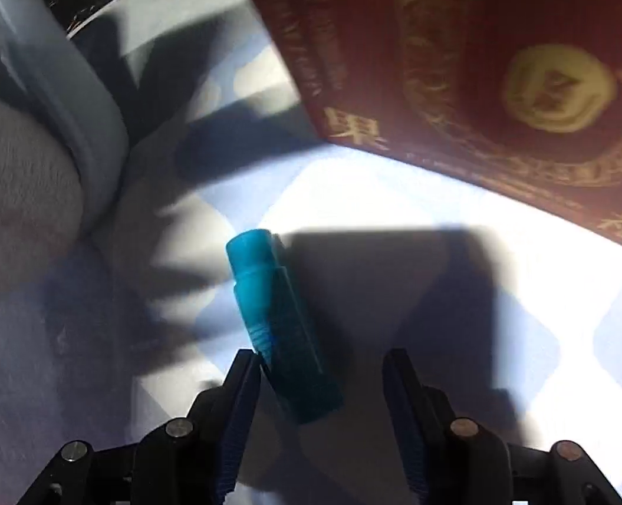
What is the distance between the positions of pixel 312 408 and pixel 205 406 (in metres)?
0.039

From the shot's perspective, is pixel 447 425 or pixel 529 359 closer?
pixel 447 425

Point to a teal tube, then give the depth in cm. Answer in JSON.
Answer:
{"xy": [284, 328], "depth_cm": 11.6}

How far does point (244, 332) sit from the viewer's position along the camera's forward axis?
14.1 cm

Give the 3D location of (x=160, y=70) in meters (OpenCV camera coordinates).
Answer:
(-0.091, -0.110, 0.186)

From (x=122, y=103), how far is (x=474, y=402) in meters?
0.240

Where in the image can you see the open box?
(535, 39)

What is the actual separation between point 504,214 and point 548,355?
0.184 feet

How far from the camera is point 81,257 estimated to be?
0.553 ft

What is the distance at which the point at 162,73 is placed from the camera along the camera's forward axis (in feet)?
0.604

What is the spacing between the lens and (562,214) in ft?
0.369

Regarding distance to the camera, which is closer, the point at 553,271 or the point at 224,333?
the point at 553,271

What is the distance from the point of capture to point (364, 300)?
0.132 m

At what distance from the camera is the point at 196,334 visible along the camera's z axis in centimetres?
14.6

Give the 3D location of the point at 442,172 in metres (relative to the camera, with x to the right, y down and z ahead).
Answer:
(0.049, -0.031, 0.129)

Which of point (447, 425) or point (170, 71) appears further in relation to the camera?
point (170, 71)

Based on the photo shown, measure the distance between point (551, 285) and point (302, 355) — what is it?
96mm

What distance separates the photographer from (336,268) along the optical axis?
136 millimetres

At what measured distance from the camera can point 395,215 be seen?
13.4 cm
